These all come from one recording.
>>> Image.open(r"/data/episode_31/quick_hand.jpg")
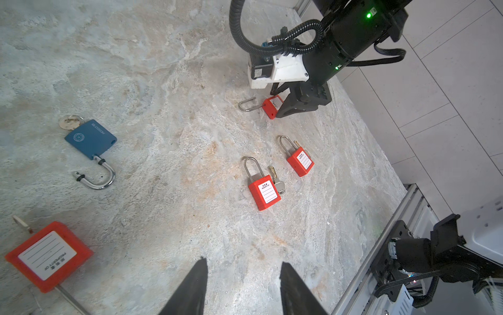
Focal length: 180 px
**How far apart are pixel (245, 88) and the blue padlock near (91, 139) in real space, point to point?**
11.3in

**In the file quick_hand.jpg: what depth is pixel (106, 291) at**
7.3in

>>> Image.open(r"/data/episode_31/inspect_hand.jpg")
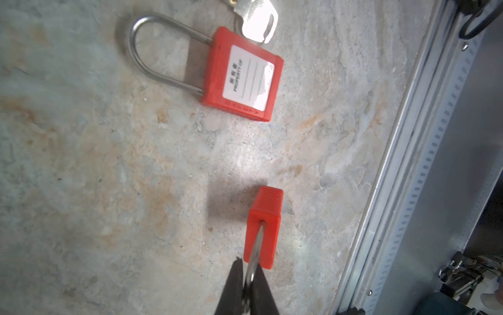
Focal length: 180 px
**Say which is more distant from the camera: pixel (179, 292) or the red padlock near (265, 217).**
Pixel (179, 292)

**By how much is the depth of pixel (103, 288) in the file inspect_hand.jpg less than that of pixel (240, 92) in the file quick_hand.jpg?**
10.0in

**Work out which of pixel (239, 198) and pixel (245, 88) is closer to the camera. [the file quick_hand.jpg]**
Pixel (239, 198)

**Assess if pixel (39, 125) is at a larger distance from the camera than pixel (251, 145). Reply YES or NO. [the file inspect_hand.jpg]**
NO

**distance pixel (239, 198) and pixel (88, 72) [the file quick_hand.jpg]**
11.1in

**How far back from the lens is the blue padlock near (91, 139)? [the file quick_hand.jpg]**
8.4in

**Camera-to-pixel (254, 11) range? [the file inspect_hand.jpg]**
4.6in

